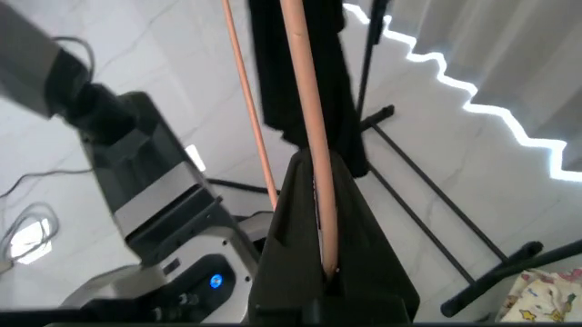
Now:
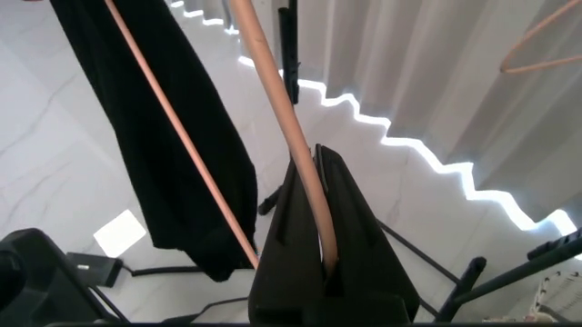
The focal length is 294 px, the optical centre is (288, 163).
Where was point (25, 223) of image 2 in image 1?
hidden
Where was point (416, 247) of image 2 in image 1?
[470, 216]
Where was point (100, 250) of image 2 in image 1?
hidden
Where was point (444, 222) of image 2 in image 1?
[508, 200]
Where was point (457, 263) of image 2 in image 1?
[510, 241]
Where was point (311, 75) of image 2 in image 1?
[404, 28]
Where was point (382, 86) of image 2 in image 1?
[478, 46]
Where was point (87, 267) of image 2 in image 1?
hidden
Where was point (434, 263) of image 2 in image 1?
[484, 236]
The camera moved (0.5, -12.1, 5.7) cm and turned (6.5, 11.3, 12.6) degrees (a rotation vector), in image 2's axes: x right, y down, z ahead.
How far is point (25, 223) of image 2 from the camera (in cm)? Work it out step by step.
Match in image 1: hidden, so can't triangulate
Estimated depth ≈ 119.3 cm
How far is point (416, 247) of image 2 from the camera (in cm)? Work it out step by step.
Match in image 1: (470, 216)
Lens distortion: small
With the camera's turn undone = (470, 216) rotated by (-6.5, -11.3, -12.6) degrees = (410, 212)
Shift in y = 212 - 247 = -35 px
Pixels from centre = 212 - 163 = 49 px
Depth = (focal length * move down - pixels from centre * move ahead) / shift = (294 * (-12.1) - 49 * 5.7) / (-35) = (-3557.4 - 279.3) / (-35) = -3836.7 / (-35) = 109.6 cm
